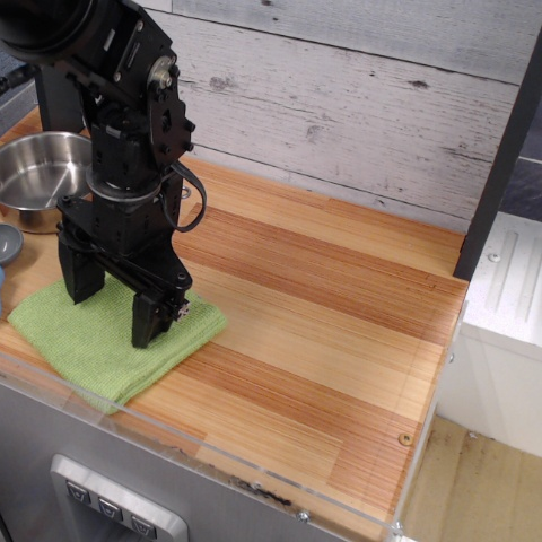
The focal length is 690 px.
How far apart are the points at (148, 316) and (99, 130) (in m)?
0.110
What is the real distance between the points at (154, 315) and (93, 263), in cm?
6.9
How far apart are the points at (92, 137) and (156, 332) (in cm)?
13.0
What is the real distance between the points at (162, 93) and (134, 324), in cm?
14.6
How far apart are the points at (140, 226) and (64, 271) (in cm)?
7.8
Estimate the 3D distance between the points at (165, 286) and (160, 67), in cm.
12.8
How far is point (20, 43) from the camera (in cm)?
23.9
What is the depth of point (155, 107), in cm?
31.3
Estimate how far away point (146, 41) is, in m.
0.288
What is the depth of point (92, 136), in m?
0.357
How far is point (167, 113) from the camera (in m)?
0.333
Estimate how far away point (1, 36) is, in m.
0.250
